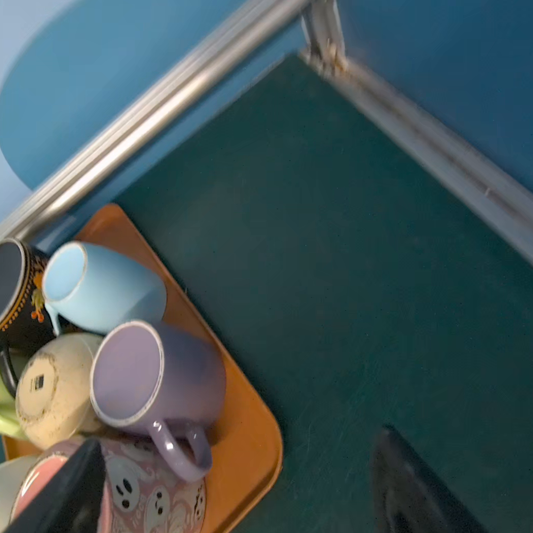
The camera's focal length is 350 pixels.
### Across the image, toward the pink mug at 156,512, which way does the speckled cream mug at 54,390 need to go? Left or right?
Right.

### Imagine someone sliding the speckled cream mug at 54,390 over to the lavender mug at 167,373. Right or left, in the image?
Right.

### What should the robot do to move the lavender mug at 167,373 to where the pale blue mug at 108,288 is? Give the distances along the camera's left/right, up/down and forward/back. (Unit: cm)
Left by 6.4 cm / up by 5.2 cm / forward by 6.7 cm.

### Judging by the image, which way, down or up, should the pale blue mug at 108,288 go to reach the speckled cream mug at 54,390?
Down.

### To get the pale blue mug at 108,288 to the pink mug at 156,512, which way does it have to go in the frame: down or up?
Down.

